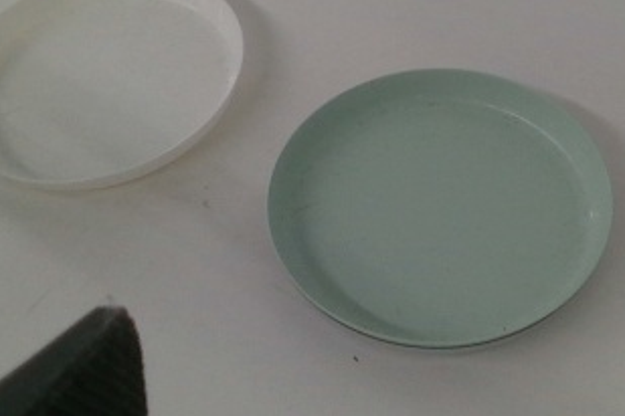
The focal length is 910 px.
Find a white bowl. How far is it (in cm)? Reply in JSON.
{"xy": [100, 75], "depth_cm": 59.7}
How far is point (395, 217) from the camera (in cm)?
51.3
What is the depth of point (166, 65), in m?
0.598
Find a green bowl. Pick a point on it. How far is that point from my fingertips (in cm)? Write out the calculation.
Where the fingertips would meet: at (423, 376), depth ~ 11.9 cm
Green bowl: at (431, 209), depth ~ 51.5 cm
Forward = object depth - fingertip depth = 51.5 - 11.9 = 39.6 cm
Right of the fingertips ~ 2.7 cm
Down from the fingertips ~ 1.1 cm
Distance = sqrt(forward**2 + right**2 + down**2) = sqrt(39.6**2 + 2.7**2 + 1.1**2) = 39.7 cm
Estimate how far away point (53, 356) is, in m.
0.100
